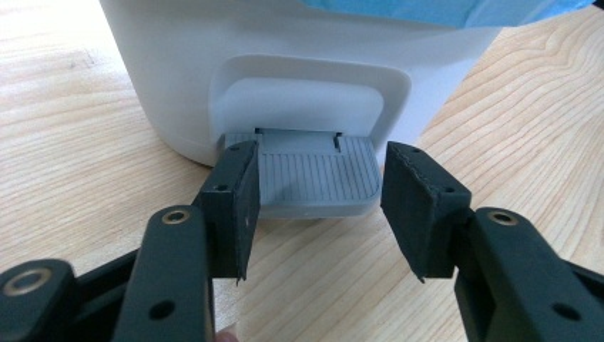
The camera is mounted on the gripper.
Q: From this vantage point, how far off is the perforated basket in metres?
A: I'd need a view that shows the perforated basket, and this one doesn't.
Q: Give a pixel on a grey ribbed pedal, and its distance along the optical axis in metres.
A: 318,174, 0.132 meters
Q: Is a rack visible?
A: No
